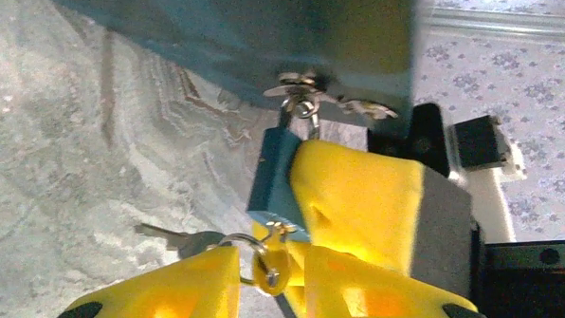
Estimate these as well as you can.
From the camera's angle, does the blue padlock at (273,204) head right if it's pushed at the key at (173,239)?

No

If the blue padlock at (273,204) shifted slightly left in the frame, would the horizontal distance between the blue padlock at (273,204) and the key at (173,239) shrink?

Yes

